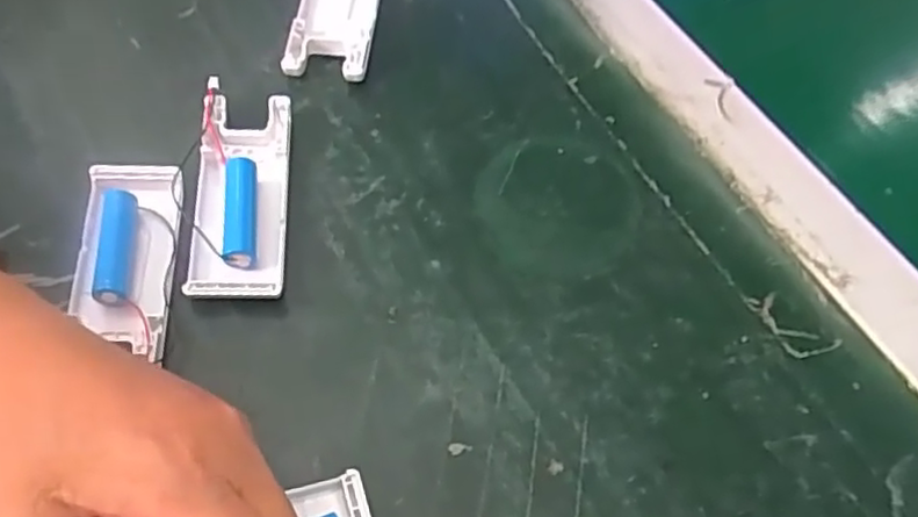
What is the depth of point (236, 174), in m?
0.322
